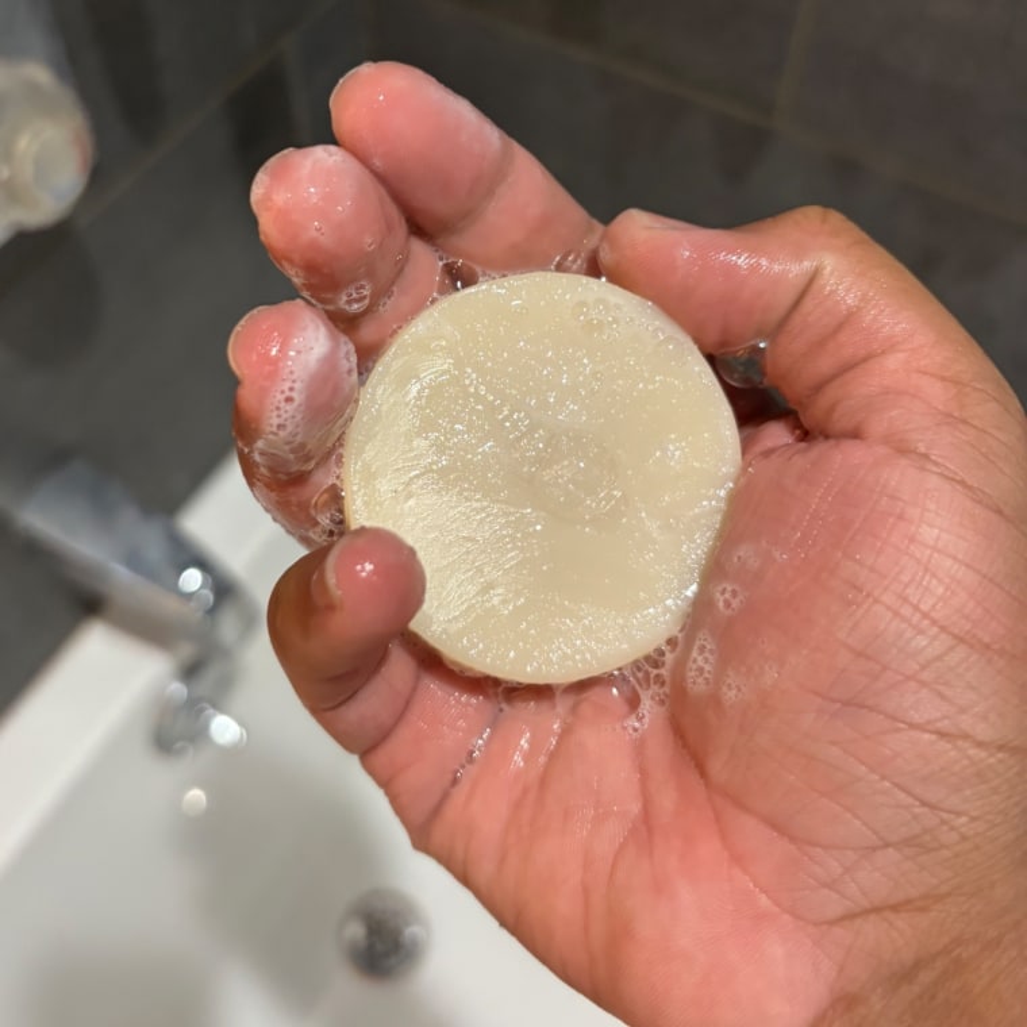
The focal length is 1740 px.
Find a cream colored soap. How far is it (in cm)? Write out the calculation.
Pixel: (546, 474)
Endpoints: (506, 280), (587, 677)
Apparent size = sqrt((587 - 506)^2 + (677 - 280)^2) = 405 px
Actual size: about 5.8 cm
Depth = focal length * actual size / apparent size = 1740 * 5.8 / 405 = 24.9 cm
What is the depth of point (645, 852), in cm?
24.1
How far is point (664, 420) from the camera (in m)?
0.25
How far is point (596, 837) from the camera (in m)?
0.24
